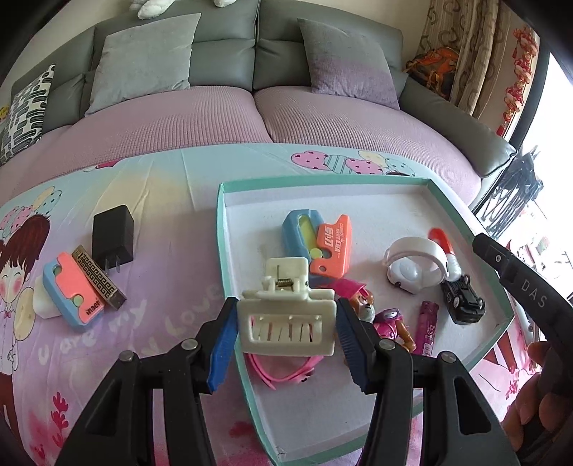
* **depth to the spot at pixel (209, 369):** 6.6cm.
* **camera depth of the spot at pixel (428, 158):** 46.4cm.
* **measured depth of the spot at pixel (135, 314):** 14.2cm.
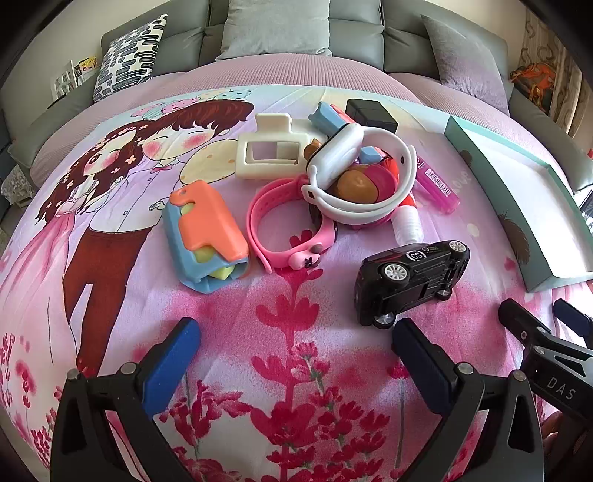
* **depth to the spot at pixel (195, 368):** 9.1cm.
* **camera depth of the spot at pixel (365, 281):** 9.0cm.
* **measured depth of the spot at pixel (414, 432):** 7.2cm.
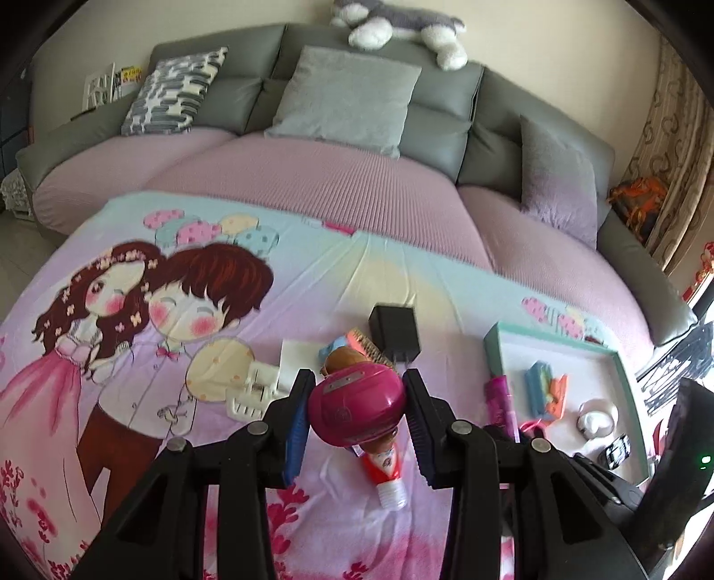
* **depth to the spot at pixel (334, 384):** 10.0cm.
* **camera depth of the spot at pixel (317, 272):** 31.3cm.
* **measured depth of the spot at pixel (487, 248):** 54.6cm.
